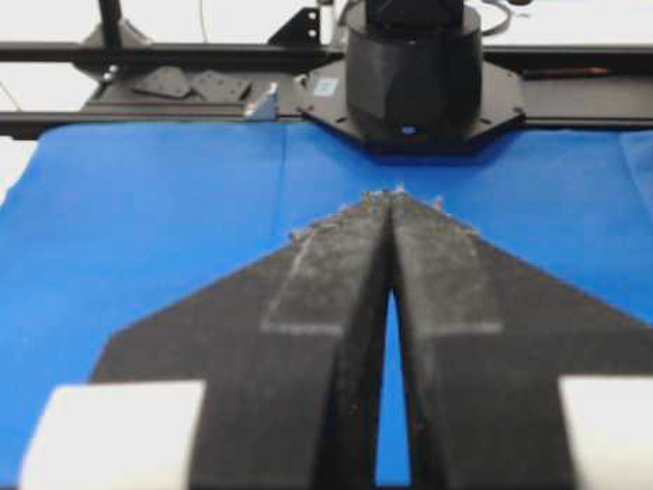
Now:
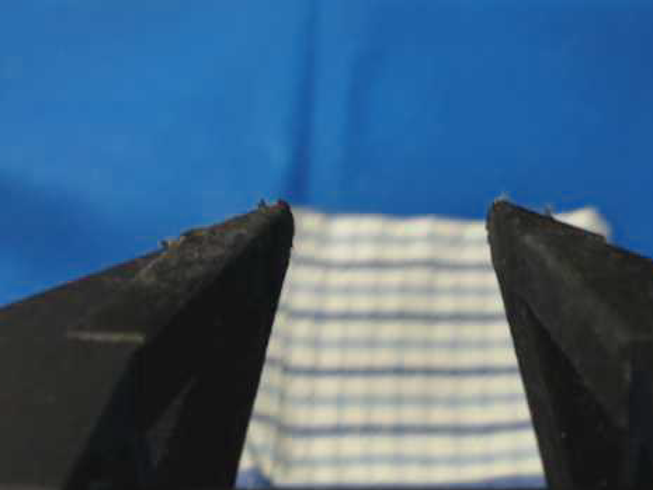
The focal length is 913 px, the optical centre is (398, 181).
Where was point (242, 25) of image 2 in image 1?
hidden
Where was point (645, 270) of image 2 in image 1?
on the gripper
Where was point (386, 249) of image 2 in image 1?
out of view
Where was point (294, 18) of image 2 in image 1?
hidden
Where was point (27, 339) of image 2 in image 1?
on the gripper
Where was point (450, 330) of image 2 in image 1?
out of view
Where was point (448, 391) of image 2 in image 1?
out of view
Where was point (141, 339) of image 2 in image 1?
on the gripper
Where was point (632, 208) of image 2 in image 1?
out of view
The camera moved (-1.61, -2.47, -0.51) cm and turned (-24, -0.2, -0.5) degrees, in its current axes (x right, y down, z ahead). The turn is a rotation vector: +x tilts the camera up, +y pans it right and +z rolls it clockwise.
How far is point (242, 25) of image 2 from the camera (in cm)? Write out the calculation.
Match in image 1: hidden, so can't triangulate
Estimated depth ≈ 53.6 cm
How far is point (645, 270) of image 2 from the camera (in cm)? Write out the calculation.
Match in image 1: it moves with the camera, so can't triangulate
Estimated depth ≈ 10.9 cm
